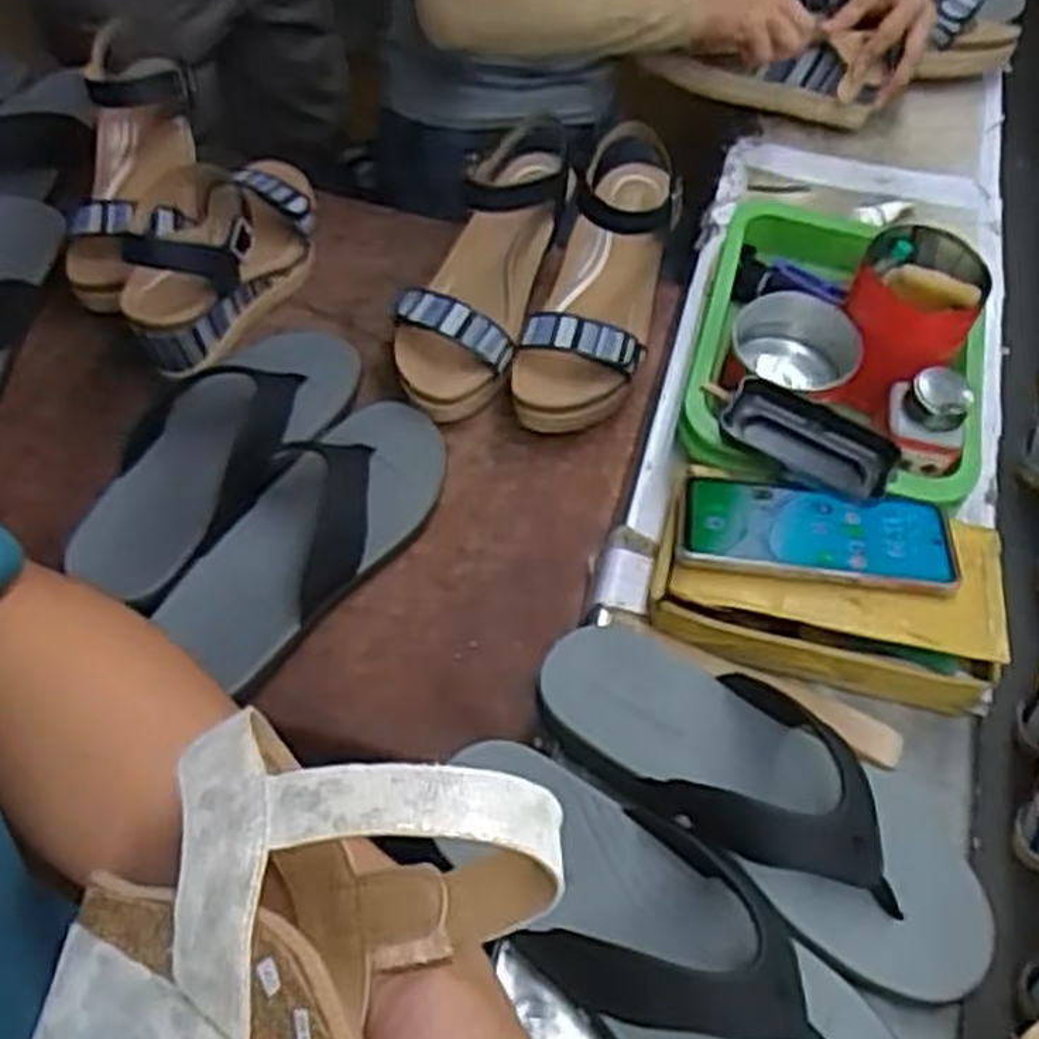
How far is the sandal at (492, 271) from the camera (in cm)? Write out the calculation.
Opposite edges: (540, 118), (435, 422)
Actual size ≈ 25.1 cm
Size in pixels = √((540 − 435)² + (422 − 118)²) = 322 px
Focal length ≈ 1050 px
Depth = focal length × actual size / size in pixels = 1050 × 25.1 / 322 = 81.8 cm
